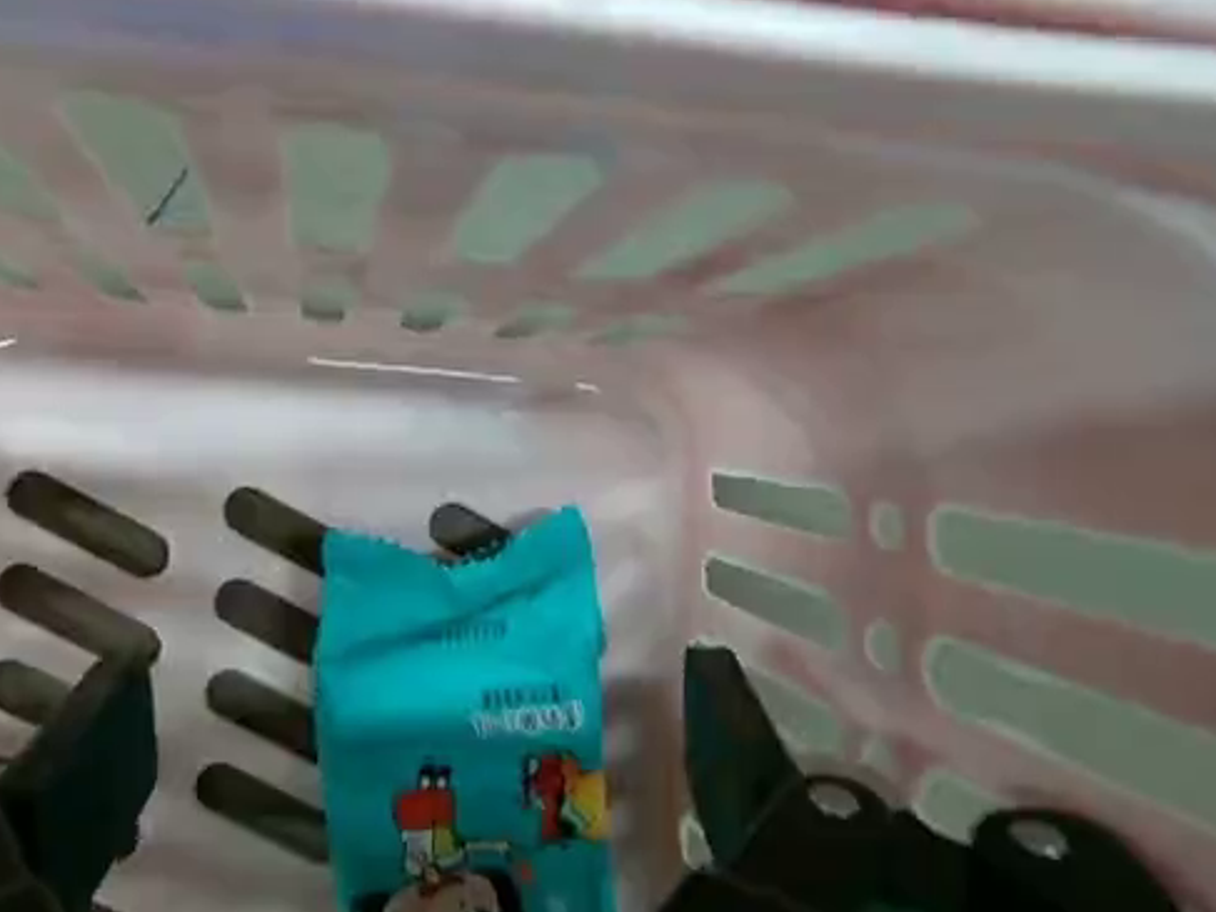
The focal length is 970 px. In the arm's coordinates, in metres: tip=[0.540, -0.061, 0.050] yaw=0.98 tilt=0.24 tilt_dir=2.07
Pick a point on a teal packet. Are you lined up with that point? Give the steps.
Teal packet: pixel (460, 715)
Where the gripper would land: (422, 643)
Error right in the image ≈ 0.006 m
Error up in the image ≈ -0.011 m
Image right, in the arm's axes = (cos(yaw), sin(yaw)) = (cos(0.98), sin(0.98)) = (0.557, 0.830)
Image up, in the arm's axes = (-sin(yaw), cos(yaw)) = (-0.830, 0.557)
Move = error right × image right + error up × image up = 0.006 × (0.557, 0.830) + (-0.011) × (-0.830, 0.557) = (0.012, -0.001) m
New position = tip + move = (0.540, -0.061) + (0.012, -0.001) = (0.552, -0.062) m
Distance to move = √(0.012² + (-0.001)²) = 0.012 m
Lined up (within 0.02 m)? 0.012 < 0.02, so yes
